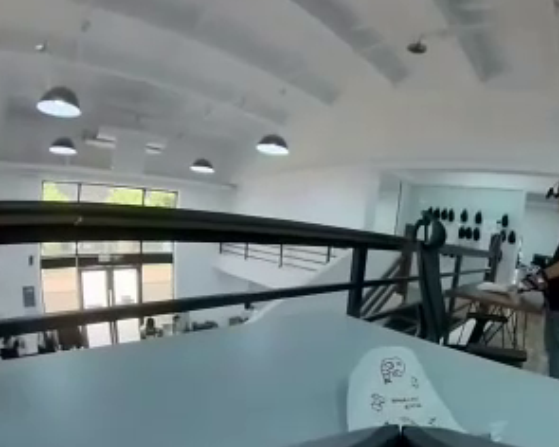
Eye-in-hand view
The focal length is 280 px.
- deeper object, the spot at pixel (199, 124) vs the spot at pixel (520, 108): the spot at pixel (199, 124)
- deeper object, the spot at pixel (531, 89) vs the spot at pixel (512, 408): the spot at pixel (531, 89)
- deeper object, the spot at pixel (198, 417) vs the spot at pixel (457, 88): the spot at pixel (457, 88)
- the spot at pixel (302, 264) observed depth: 604 cm
